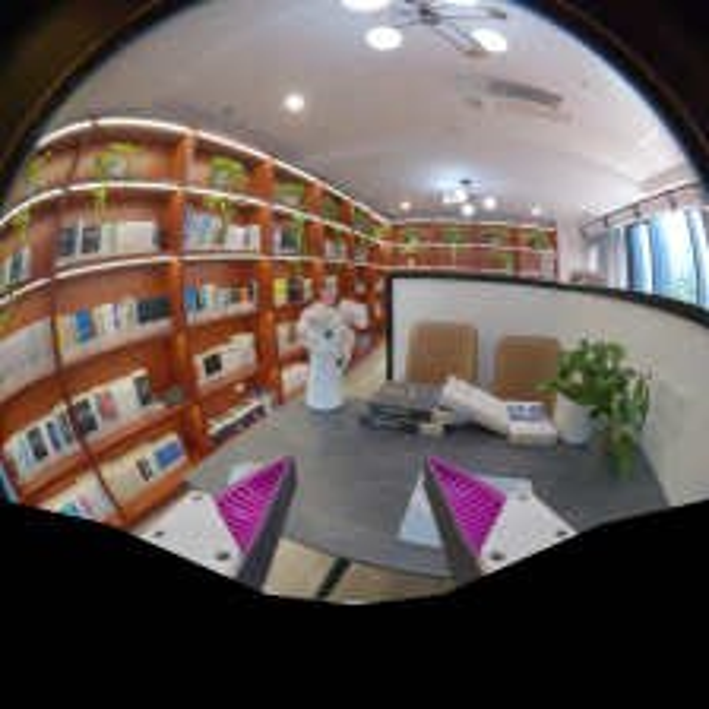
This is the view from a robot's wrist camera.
Could you check which is nearer to the camera, the spot at (479, 517) or the spot at (362, 555)? Answer: the spot at (479, 517)
distance camera the spot at (511, 327) Answer: 148.8 centimetres
Along the viewing direction, how far away is the spot at (545, 324)? Answer: 139.4 centimetres
How far into the scene is the spot at (470, 188), counting from the camera? Answer: 277.5 centimetres
Say which is nearer to the lens: the spot at (583, 397) or the spot at (321, 428). Answer: the spot at (583, 397)
